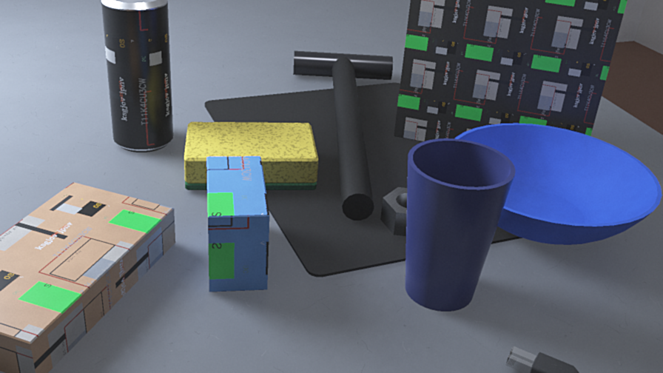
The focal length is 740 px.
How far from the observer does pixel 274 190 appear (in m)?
0.61

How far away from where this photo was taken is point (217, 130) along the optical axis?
0.63 metres

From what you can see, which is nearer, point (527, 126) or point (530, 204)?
point (530, 204)

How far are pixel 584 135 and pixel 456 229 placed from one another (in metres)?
0.25

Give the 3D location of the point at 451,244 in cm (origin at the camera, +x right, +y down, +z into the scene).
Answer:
(7.4, 3.6, 46.1)

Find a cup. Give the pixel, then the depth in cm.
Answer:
(451, 218), 45.0 cm

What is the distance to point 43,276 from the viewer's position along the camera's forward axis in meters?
0.45

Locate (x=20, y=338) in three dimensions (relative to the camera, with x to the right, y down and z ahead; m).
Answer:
(-0.168, 0.082, 0.402)

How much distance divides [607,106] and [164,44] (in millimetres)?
492

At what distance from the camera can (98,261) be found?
1.526ft

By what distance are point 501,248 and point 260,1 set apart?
2.118 ft

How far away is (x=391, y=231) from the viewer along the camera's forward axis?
0.57 m

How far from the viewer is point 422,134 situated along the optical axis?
2.314 ft

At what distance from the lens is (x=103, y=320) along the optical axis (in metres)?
0.46

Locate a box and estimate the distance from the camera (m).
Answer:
[237, 224], 0.471 m

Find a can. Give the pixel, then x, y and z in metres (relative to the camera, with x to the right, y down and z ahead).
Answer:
[138,72], at (-0.160, -0.094, 0.616)

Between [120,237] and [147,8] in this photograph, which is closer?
[120,237]

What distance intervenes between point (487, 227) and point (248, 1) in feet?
2.34

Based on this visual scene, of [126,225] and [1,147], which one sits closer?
[126,225]

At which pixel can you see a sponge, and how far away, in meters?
[264, 140], 0.624 meters

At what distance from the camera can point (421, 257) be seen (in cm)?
47.8
